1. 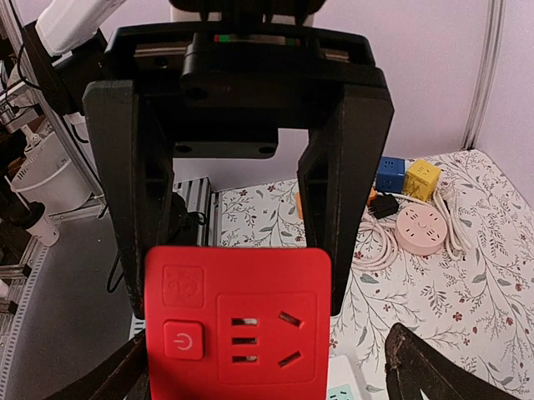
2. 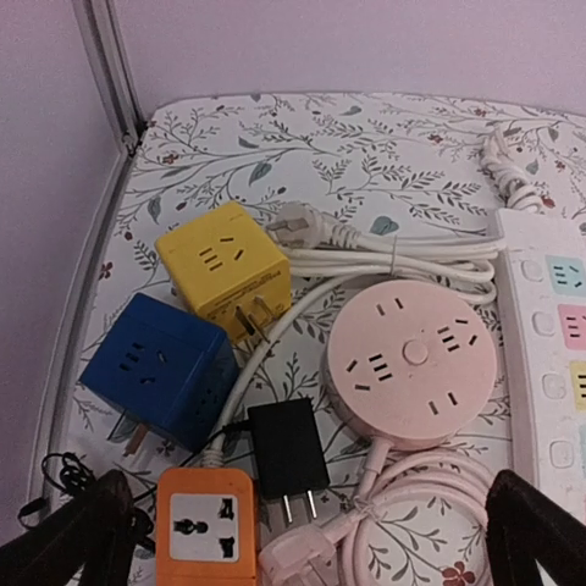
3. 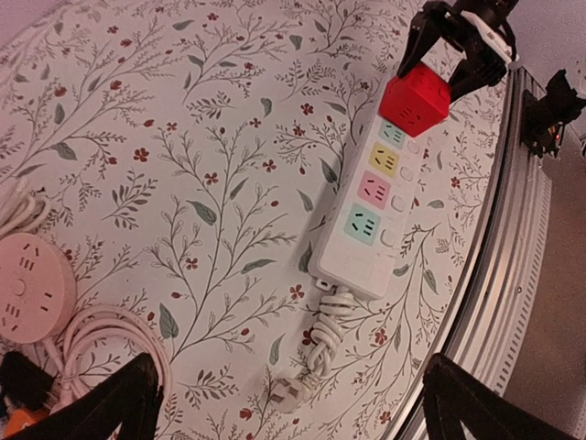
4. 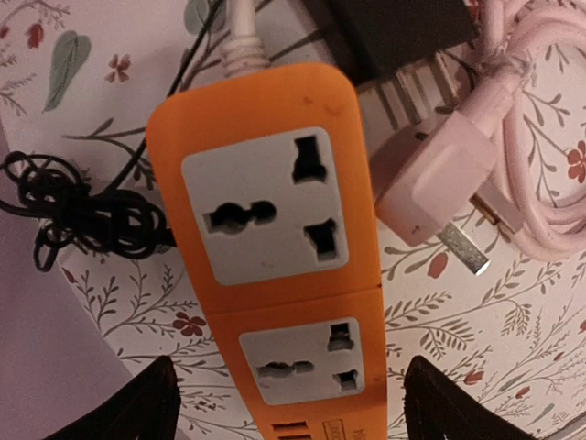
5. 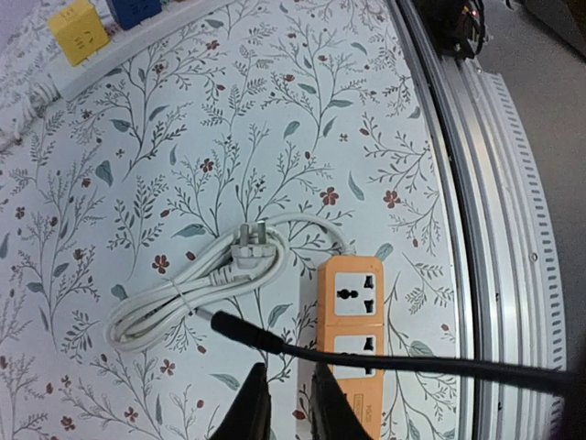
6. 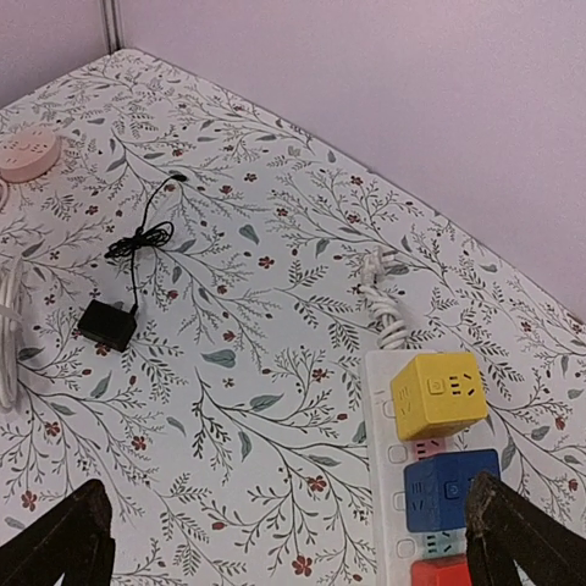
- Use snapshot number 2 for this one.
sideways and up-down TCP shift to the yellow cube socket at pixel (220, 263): 49 mm left and 5 mm up.
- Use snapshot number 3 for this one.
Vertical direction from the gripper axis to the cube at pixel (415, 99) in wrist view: Up.
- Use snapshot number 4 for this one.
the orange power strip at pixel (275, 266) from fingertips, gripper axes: 4 mm left, 44 mm up and 0 mm forward.
